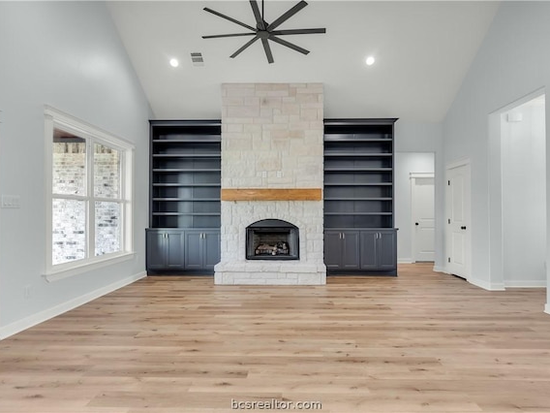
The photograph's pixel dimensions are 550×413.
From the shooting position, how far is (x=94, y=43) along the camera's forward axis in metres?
4.39

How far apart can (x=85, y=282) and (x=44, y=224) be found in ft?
3.49

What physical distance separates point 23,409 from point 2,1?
135 inches

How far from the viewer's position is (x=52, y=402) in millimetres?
1946

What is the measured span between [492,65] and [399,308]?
3938 mm

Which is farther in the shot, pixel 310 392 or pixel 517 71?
pixel 517 71

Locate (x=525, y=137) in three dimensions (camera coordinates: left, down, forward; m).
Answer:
(-3.95, -1.09, 5.03)

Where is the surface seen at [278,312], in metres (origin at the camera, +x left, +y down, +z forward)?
(-0.04, 1.23, 3.69)

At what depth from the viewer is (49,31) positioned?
11.6 feet

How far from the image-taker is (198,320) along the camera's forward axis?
11.3ft

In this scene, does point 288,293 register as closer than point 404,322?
No

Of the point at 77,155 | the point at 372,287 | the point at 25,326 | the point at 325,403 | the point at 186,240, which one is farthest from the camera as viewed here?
the point at 186,240

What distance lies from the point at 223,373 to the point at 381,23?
5127 millimetres

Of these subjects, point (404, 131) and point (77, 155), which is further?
point (404, 131)

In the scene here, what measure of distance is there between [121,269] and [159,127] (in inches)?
111

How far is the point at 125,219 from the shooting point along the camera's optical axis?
5.41 meters

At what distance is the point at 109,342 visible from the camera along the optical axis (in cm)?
283

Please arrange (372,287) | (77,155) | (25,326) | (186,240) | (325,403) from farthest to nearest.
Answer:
(186,240) > (372,287) > (77,155) > (25,326) > (325,403)

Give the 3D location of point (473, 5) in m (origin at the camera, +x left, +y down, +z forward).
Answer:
(-2.87, -2.90, 4.60)

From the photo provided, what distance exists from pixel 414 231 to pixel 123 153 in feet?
21.3

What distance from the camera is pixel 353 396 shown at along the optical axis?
1.99m

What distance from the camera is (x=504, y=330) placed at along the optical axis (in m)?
3.12

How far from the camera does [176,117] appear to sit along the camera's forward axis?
246 inches
